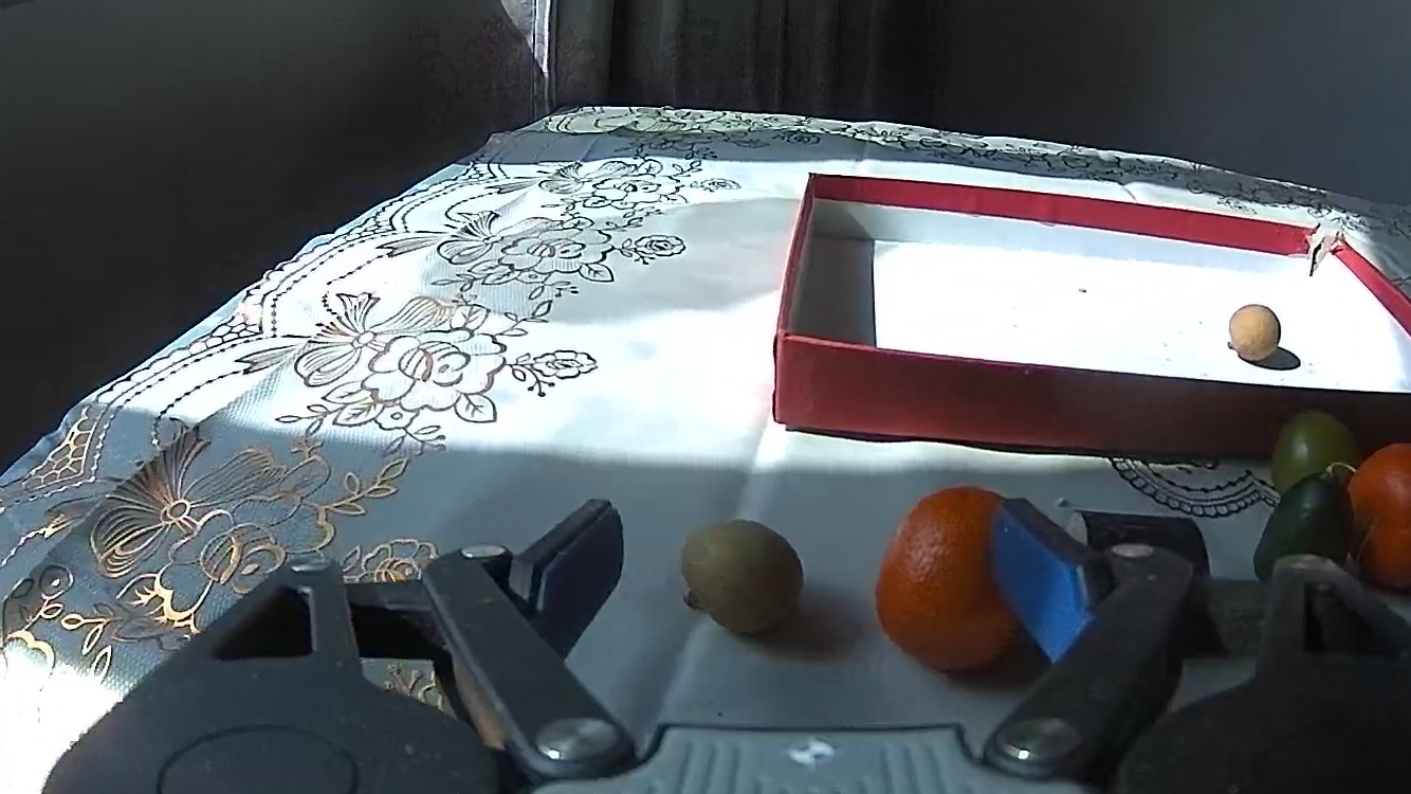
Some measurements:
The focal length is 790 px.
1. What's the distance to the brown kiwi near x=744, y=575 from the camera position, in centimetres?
17.5
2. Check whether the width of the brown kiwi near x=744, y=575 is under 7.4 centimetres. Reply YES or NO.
YES
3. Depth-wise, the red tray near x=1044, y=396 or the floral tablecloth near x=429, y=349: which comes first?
red tray
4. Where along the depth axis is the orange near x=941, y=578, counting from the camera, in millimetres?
160
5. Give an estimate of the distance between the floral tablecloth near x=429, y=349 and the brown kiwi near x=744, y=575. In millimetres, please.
182
